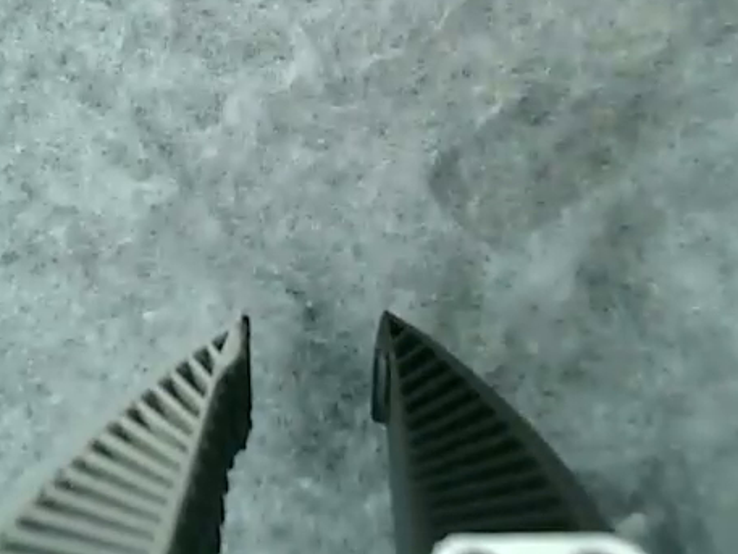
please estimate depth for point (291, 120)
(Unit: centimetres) Around 15.9 cm.
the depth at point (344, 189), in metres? Around 0.155 m.
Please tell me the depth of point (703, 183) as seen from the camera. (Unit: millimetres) Around 155 mm.
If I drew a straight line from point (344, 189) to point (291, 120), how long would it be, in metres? Around 0.020 m.
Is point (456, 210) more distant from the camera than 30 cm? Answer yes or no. No.
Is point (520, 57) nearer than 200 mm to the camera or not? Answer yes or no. Yes.
